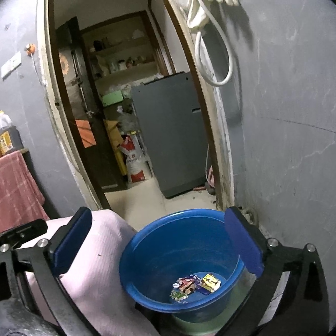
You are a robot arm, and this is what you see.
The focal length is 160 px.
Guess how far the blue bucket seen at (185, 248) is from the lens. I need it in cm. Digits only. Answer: 43.1
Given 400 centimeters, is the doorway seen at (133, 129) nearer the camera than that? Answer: Yes.
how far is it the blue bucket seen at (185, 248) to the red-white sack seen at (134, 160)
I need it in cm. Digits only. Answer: 127.5
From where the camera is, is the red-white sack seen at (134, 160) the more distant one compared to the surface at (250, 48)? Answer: Yes.
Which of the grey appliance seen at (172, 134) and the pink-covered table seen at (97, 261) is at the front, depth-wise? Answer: pink-covered table
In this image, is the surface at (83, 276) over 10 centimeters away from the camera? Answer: Yes.
